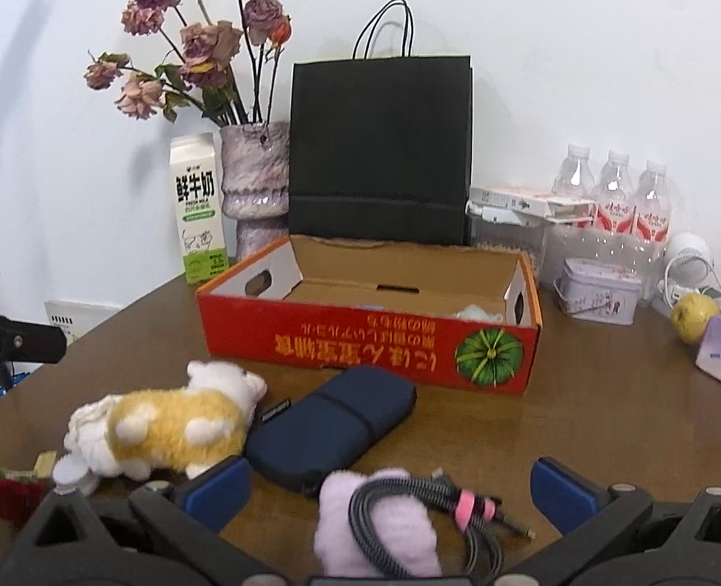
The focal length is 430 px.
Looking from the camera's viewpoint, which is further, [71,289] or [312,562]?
[71,289]

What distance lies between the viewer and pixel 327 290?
1.956 feet

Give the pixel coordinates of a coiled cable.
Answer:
(420, 511)

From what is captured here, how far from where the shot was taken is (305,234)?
626 mm

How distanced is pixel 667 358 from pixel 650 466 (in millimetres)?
215

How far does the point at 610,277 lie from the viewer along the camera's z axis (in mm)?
487

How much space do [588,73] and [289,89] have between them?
1.556ft

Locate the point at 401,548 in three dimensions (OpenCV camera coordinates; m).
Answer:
(0.018, 0.119, 0.176)

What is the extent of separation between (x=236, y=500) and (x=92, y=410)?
0.27 m

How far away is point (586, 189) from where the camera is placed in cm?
55.6

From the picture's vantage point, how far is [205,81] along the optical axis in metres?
0.51

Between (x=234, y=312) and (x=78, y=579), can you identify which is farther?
(x=234, y=312)

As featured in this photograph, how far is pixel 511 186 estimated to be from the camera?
1.917ft

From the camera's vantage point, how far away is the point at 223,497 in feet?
0.34

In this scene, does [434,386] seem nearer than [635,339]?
Yes

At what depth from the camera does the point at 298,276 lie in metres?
0.62

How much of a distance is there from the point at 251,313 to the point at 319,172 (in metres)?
0.27

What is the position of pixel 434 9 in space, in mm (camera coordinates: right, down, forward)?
(101, -446, 555)
